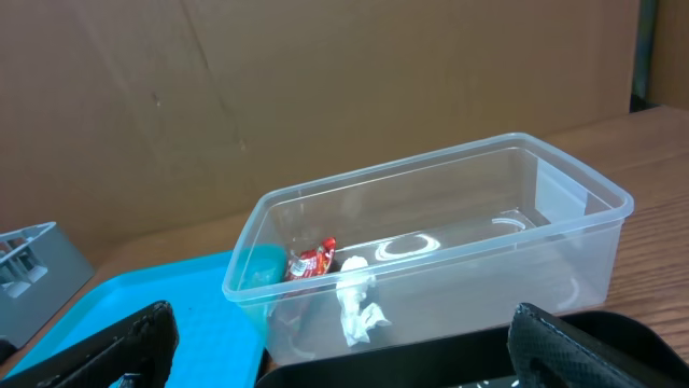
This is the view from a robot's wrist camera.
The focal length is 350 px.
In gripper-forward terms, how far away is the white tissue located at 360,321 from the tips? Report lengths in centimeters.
Depth-wise, along the approach, the white tissue located at 360,321 lies in front of the fingers by 14.6 cm.
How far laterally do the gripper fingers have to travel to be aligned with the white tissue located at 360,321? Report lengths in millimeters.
Measured left/right from the fingertips, the white tissue located at 360,321 sits 15 mm right.
